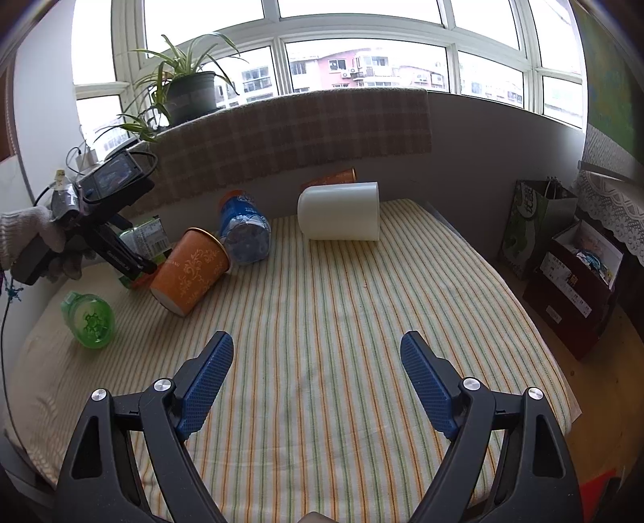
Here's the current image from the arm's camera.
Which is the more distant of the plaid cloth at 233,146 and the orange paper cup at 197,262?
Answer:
the plaid cloth
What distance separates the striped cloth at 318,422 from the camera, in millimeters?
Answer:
~149 mm
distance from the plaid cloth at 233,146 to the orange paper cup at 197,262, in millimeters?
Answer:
~225 mm
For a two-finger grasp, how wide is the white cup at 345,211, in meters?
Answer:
~0.068 m
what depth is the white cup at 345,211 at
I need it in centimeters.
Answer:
~27.6 cm
